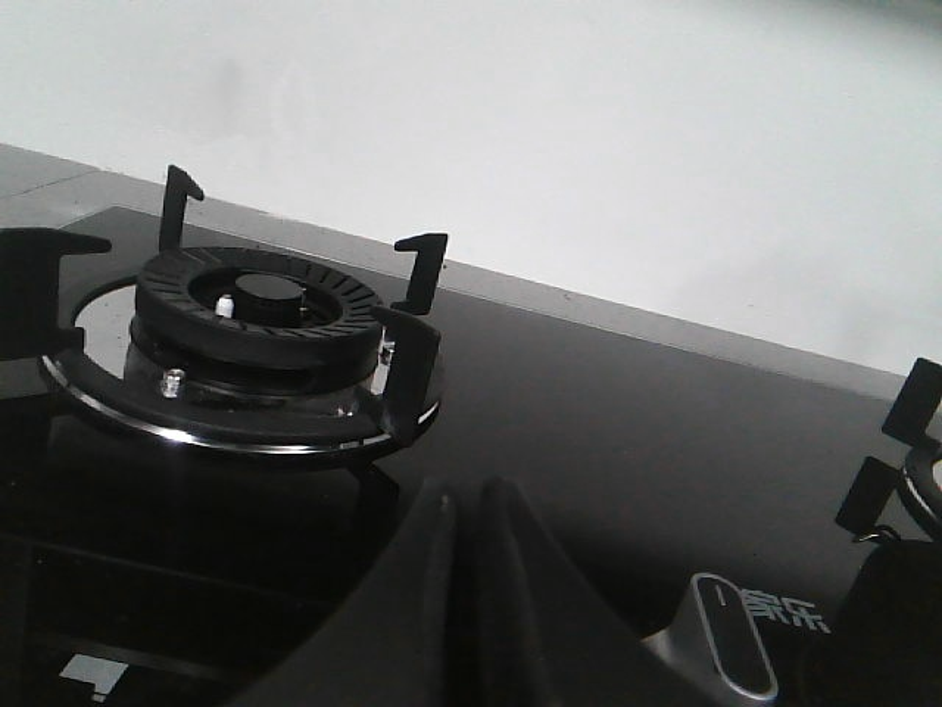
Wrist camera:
How deep is the control knob at [729, 648] relative to the fingertips, in the gripper's pointing direction? Report lengths in centimeters. Round it. Just the number.
4
how far do the fingers have to go forward to get to the bare burner at [243, 317]
Report lengths in centimeters. Round it. Just the number.
21
right of the claw: the bare burner at [243, 317]? Answer yes or no.
No
From the hand camera, give the control knob at [729, 648]'s vertical offset from the gripper centerline. Report lengths in centimeters. Round it.
7 down
Measure the sideways offset of the control knob at [729, 648] from the jaws. Report lengths in centimeters. Round it.
7 right
